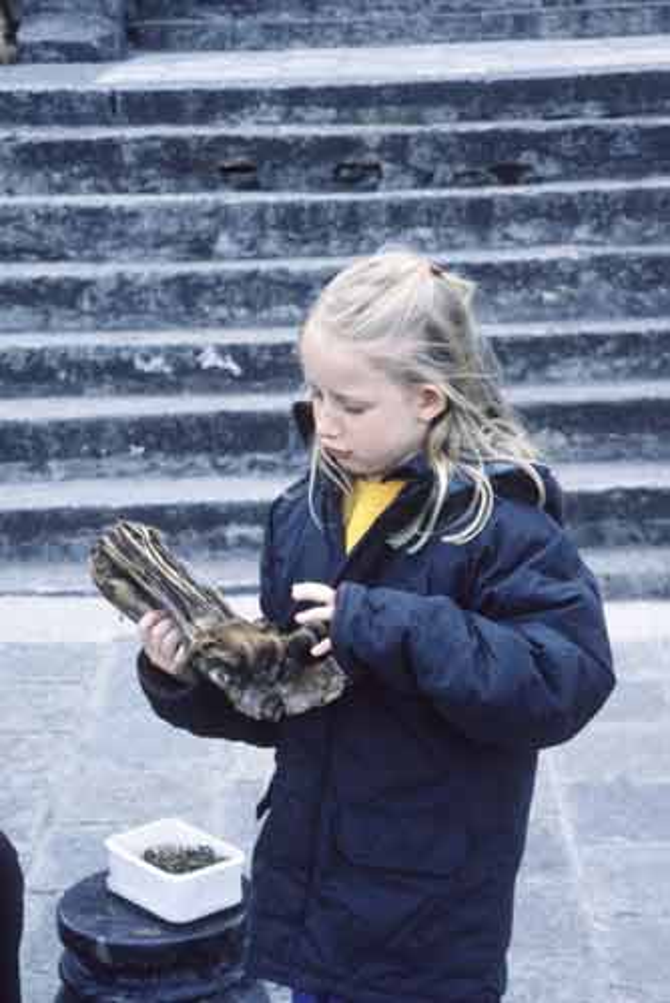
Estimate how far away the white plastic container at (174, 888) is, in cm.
263.9
